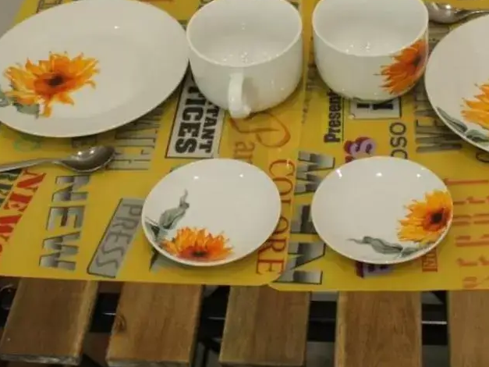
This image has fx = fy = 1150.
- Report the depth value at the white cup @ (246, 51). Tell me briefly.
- It's 1000 millimetres away.
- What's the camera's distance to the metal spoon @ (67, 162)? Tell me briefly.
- 928 millimetres or so.
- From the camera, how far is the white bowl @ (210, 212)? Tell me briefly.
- It's 881 millimetres away.
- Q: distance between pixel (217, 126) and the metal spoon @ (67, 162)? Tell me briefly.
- It's about 125 millimetres.
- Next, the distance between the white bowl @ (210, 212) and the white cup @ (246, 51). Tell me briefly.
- I get 172 millimetres.
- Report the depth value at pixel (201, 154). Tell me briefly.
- Maybe 931 millimetres.
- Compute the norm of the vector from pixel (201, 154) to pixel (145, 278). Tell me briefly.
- About 122 millimetres.
